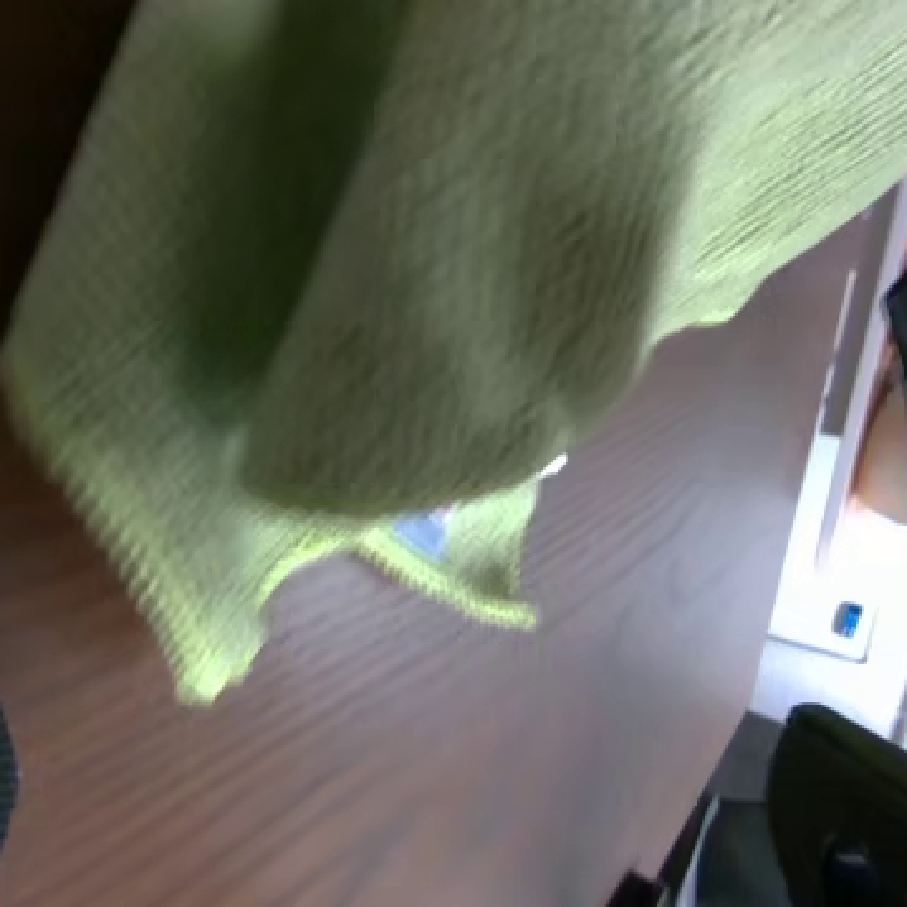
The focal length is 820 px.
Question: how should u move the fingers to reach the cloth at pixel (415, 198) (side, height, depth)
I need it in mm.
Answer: 4 mm right, 60 mm up, 8 mm forward.

